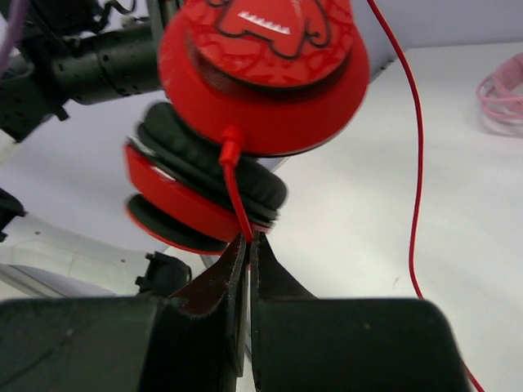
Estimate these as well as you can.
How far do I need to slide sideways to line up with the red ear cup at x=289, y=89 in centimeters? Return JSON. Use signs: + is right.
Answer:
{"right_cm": 1.4}
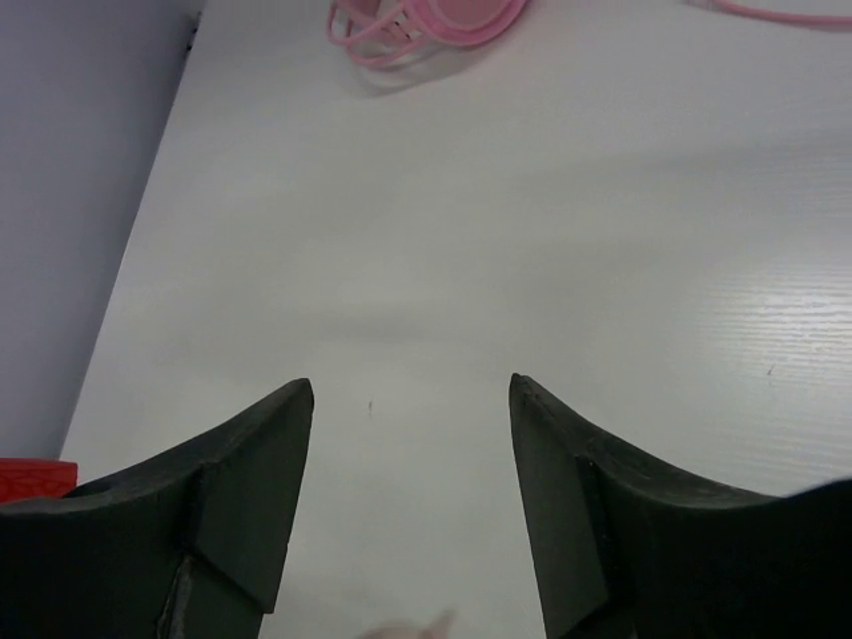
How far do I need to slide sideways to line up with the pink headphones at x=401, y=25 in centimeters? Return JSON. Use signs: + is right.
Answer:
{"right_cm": -1.4}
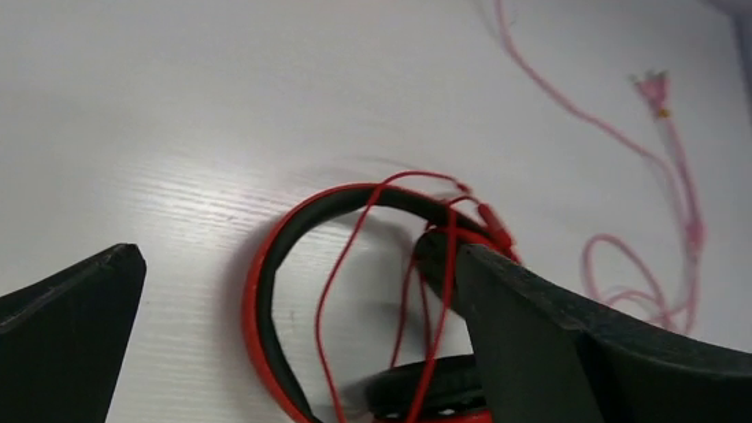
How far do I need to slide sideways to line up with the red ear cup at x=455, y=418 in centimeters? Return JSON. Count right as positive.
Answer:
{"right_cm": 8.2}
